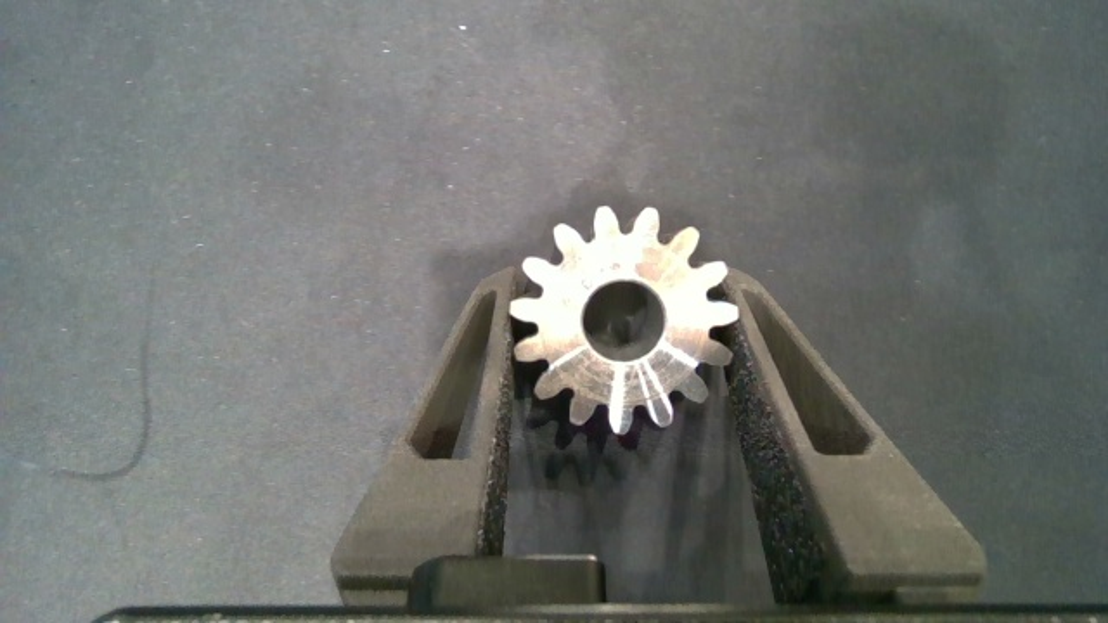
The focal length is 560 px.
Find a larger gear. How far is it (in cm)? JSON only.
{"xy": [625, 314], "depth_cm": 11.7}
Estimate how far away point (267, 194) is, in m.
0.126
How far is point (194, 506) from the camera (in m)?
0.133
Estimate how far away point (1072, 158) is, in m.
0.124
